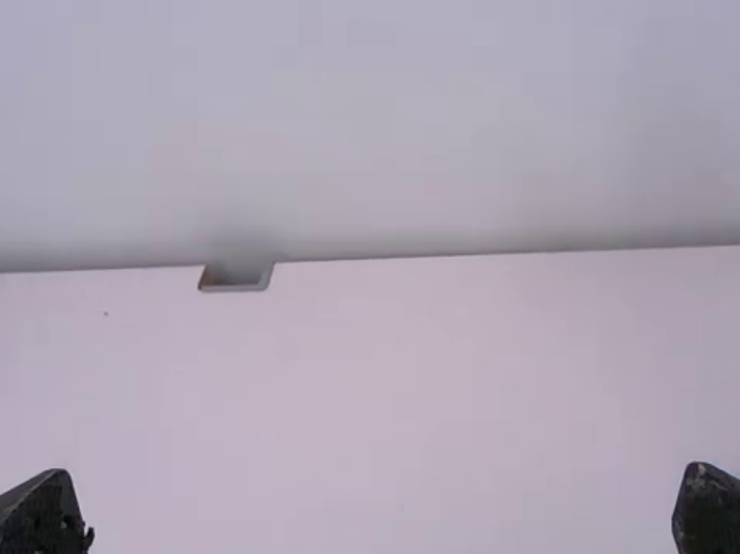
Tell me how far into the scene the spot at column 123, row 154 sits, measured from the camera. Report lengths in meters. 0.50 m
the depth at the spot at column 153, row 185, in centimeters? 52 cm
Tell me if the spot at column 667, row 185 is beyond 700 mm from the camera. No
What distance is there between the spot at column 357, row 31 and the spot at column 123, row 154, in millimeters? 225 mm
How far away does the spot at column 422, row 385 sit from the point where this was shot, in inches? 17 in
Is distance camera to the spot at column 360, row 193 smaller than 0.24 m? No
